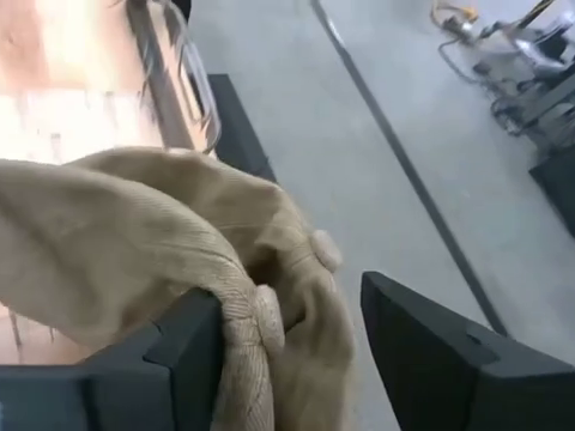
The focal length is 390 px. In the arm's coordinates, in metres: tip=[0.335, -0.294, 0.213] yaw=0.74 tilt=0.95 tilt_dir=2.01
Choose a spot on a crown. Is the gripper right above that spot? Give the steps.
Crown: at (256, 314)
Going straight down, the gripper lands at: (296, 284)
Offset right in the picture ~ -0.016 m
Offset up in the picture ~ -0.013 m
Picture right, in the arm's axes = (cos(yaw), sin(yaw)) = (cos(0.74), sin(0.74)) = (0.738, 0.674)
Picture up, in the arm's axes = (-sin(yaw), cos(yaw)) = (-0.674, 0.738)
Move = offset right * picture right + offset up * picture up = -0.016 * (0.738, 0.674) + (-0.013) * (-0.674, 0.738) = (-0.003, -0.020) m
Goal = tip + move = (0.335, -0.294) + (-0.003, -0.020) = (0.332, -0.314) m
Length of the move = sqrt((-0.003)**2 + (-0.020)**2) = 0.02022 m
Lined up (within 0.02 m)? 0.02022 >= 0.02, so no
